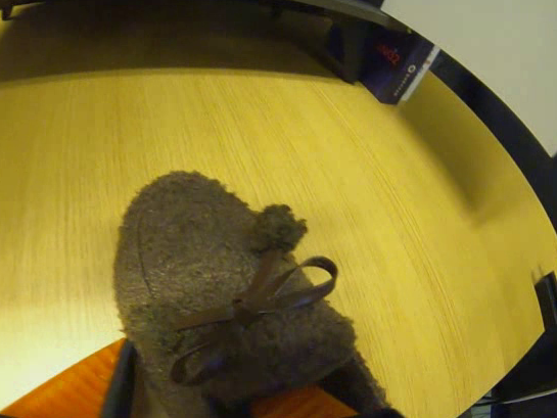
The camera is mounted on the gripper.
Checking: how far is pixel (107,70) from my camera right now? A rough figure will do. -> about 261 millimeters
Which is nearer to us in this shot, pixel (365,157) or pixel (196,2)? -> pixel (365,157)
what depth is pixel (156,81) at
A rough figure will do. -> about 271 millimeters
Given 180 millimeters, is pixel (414,231) nearer the camera than that? -> nope
Distance, pixel (414,231) to pixel (156,81)? A rough figure will do. -> about 278 millimeters
what is distance of pixel (29,204) to the camera
A rough figure will do. -> about 158 millimeters
Range to pixel (92,321)? A rough figure will do. -> about 137 millimeters
